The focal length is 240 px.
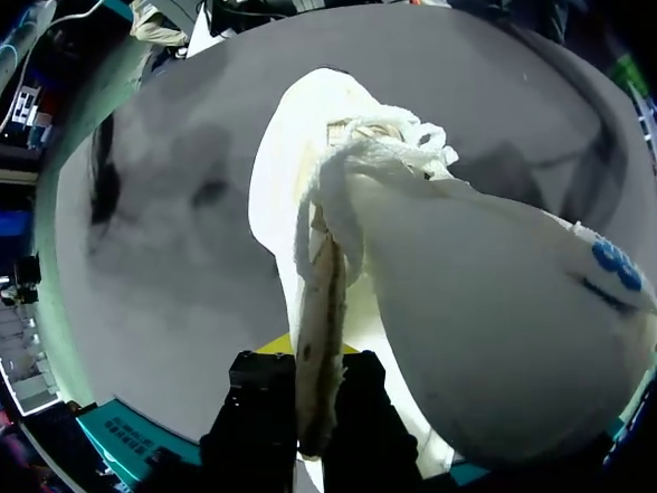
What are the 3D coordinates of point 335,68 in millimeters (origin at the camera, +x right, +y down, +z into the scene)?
(9, -179, 190)

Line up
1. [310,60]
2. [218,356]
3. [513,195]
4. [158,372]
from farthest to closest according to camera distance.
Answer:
1. [158,372]
2. [218,356]
3. [310,60]
4. [513,195]

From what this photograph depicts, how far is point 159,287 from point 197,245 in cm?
9.0

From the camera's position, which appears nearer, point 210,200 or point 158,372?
point 210,200

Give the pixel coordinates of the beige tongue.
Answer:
(317, 301)

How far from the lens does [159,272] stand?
0.235 meters

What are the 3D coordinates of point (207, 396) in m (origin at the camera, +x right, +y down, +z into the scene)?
(-0.155, 0.197, 0.233)

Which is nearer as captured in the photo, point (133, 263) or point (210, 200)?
point (210, 200)

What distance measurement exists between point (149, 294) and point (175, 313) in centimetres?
5.6

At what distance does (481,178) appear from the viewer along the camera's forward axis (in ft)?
0.574

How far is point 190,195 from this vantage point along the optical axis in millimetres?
222

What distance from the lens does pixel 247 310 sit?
0.708ft

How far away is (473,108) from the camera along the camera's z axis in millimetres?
171

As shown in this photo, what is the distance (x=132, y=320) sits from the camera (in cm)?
25.2

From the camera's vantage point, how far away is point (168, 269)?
232 millimetres

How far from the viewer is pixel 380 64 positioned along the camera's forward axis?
0.182 meters

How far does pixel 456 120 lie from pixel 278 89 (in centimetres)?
17.8

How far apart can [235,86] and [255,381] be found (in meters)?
0.279
